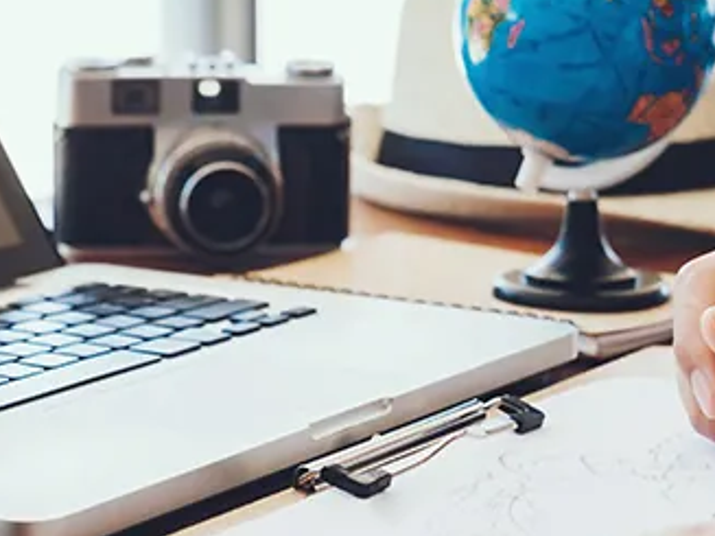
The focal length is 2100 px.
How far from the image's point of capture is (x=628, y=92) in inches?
46.1

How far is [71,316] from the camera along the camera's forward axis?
1085 mm

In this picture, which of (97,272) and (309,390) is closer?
(309,390)

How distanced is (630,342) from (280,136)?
1.02 feet

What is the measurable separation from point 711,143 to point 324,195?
0.30 m

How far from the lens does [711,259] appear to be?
979mm

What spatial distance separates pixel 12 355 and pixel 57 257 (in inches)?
8.5

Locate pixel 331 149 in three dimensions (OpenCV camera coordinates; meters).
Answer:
(-0.02, -0.08, 1.35)

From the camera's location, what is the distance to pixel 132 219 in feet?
4.39

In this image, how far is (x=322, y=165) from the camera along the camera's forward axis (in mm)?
1354

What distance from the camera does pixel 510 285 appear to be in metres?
1.23

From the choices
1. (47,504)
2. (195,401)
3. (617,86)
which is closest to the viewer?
(47,504)

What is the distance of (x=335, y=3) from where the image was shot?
10.7 ft

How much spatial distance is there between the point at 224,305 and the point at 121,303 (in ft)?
0.18

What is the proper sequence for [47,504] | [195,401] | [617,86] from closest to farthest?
[47,504], [195,401], [617,86]

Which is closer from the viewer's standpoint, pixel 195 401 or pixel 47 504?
pixel 47 504

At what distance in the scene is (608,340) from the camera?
113 cm

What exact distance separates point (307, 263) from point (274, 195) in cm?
5

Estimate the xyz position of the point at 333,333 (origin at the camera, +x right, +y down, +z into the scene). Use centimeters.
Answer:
(-1, 3, 106)

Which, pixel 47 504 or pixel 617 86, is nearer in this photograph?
pixel 47 504

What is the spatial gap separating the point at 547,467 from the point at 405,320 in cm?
23

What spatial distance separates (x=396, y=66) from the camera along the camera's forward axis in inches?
60.3

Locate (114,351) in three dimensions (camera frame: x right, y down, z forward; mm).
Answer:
(-117, 40, 1014)
